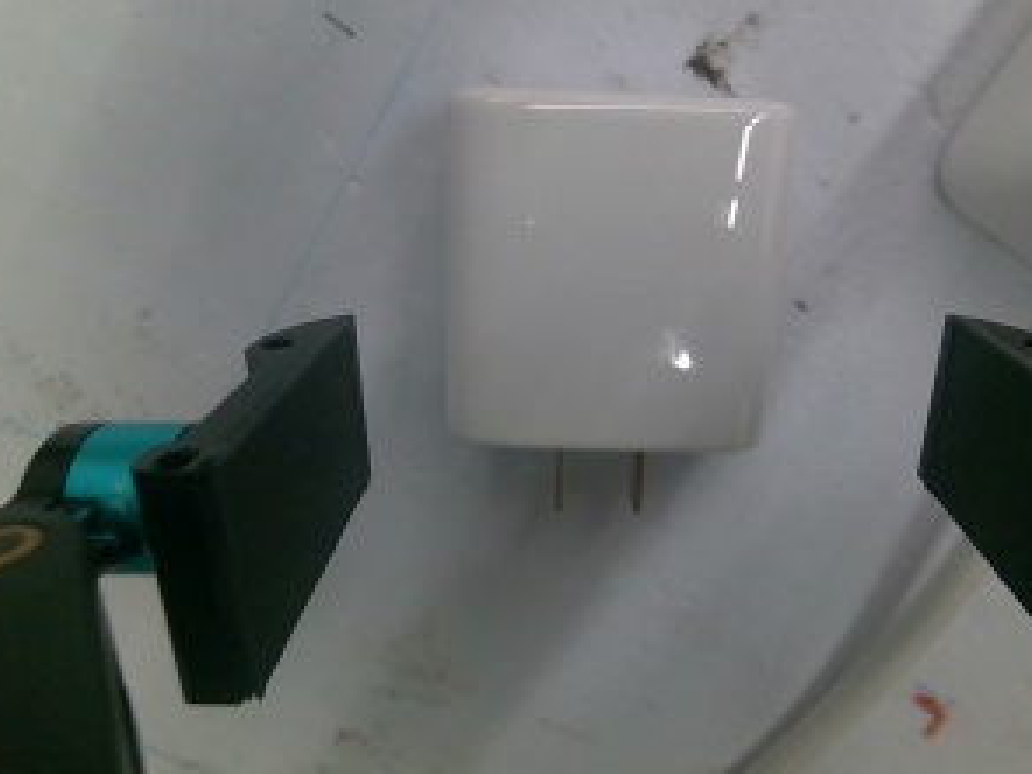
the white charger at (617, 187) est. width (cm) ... 4.3
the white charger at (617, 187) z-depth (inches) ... 3.8
